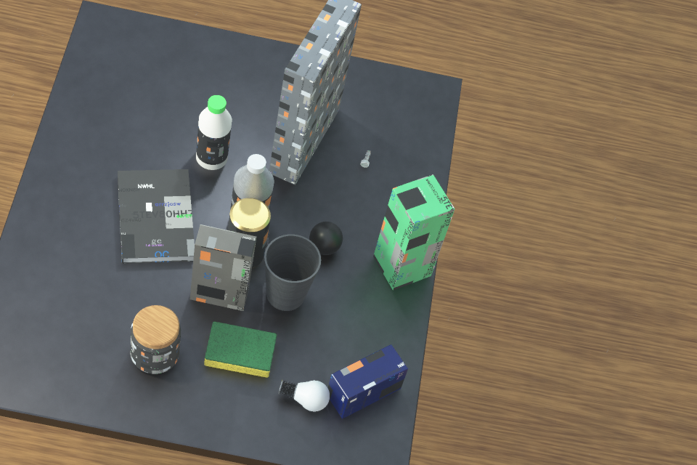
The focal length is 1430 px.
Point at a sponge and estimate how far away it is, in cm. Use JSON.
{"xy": [240, 349], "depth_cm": 227.3}
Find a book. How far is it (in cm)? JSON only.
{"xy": [155, 216], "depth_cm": 240.1}
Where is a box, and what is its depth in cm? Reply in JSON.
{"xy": [413, 231], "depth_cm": 225.6}
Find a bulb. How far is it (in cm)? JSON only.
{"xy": [307, 394], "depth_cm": 223.0}
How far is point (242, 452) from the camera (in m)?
2.209
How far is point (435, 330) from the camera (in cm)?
327.1
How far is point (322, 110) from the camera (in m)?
2.437
